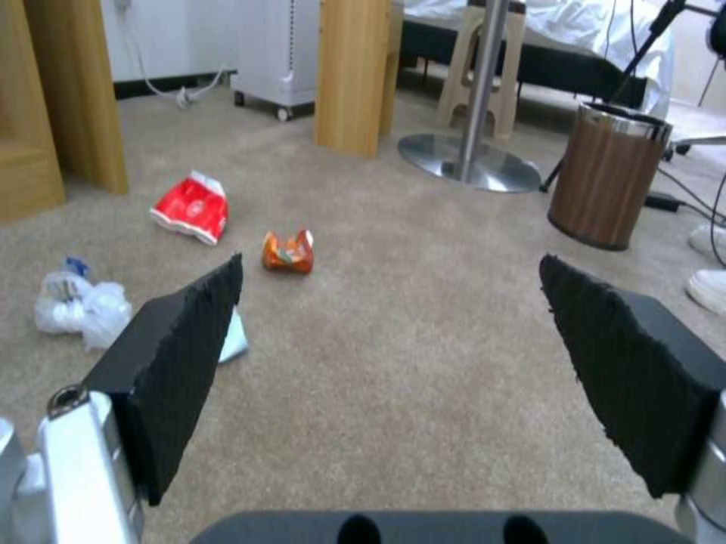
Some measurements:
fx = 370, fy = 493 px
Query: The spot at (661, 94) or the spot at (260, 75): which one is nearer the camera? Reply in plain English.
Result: That would be the spot at (260, 75).
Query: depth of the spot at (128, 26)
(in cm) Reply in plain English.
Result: Roughly 142.6 cm.
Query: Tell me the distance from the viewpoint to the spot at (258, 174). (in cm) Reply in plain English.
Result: About 103.0 cm from the camera.
